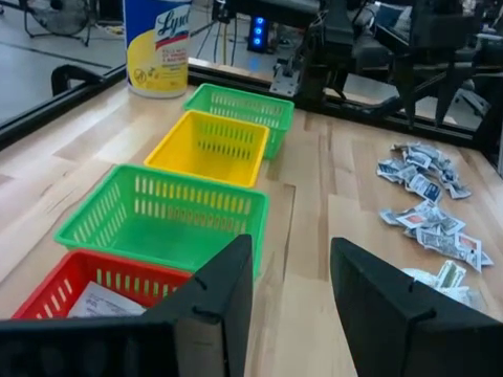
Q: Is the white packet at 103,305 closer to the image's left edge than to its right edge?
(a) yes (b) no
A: (a) yes
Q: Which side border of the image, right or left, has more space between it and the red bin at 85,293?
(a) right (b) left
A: (a) right
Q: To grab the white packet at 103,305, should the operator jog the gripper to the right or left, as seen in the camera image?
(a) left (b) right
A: (a) left
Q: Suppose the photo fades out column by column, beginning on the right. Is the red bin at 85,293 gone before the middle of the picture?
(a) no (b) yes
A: (a) no
